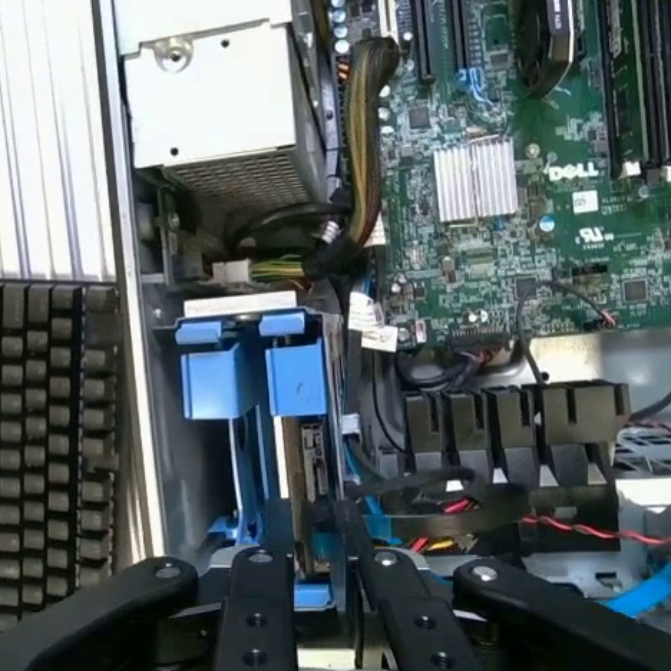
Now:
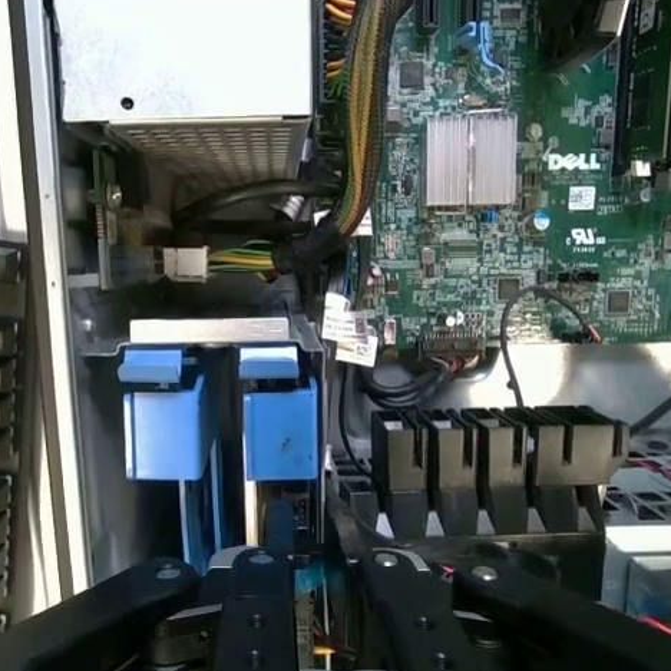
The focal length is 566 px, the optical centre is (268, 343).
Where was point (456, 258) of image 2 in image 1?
[475, 264]
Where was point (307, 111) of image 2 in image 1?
[293, 140]
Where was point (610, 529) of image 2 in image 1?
[620, 482]
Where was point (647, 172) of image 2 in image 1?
[637, 171]
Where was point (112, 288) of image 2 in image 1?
[176, 289]
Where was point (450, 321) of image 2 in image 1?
[472, 317]
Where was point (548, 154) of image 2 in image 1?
[548, 167]
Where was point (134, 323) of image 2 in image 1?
[186, 303]
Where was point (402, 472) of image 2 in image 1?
[422, 436]
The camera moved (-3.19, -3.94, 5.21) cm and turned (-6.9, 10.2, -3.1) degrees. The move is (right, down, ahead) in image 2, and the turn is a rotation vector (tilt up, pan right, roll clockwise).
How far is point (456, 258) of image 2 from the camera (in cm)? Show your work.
Same point in image 1: (475, 264)
Lens distortion: small
Without the rotation = (475, 264) rotated by (6.9, -10.2, 3.1) degrees = (376, 207)
Disparity in x = 376 - 456 = -80 px
Pixels from centre = 376 - 268 = 108 px
Depth = (focal length * move right - pixels from centre * move ahead) / disparity = (566 * (-3.19) - 108 * 5.21) / (-80) = (-1805.54 - 562.68) / (-80) = -2368.22 / (-80) = 29.6 cm
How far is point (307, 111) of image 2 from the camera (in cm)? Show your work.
Same point in image 1: (293, 140)
Lens distortion: small
Without the rotation = (293, 140) rotated by (6.9, -10.2, 3.1) degrees = (204, 56)
Disparity in x = 204 - 307 = -103 px
Pixels from centre = 204 - 268 = -64 px
Depth = (focal length * move right - pixels from centre * move ahead) / disparity = (566 * (-3.19) - (-64) * 5.21) / (-103) = (-1805.54 - (-333.44)) / (-103) = -1472.1 / (-103) = 14.3 cm
